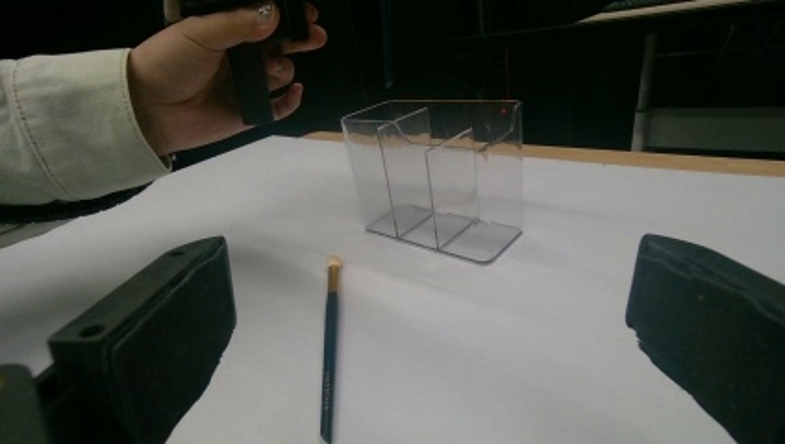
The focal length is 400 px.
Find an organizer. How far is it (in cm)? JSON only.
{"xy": [434, 150], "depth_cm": 26.8}
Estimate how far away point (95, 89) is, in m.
0.257
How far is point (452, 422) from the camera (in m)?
0.181
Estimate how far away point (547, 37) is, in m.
1.073
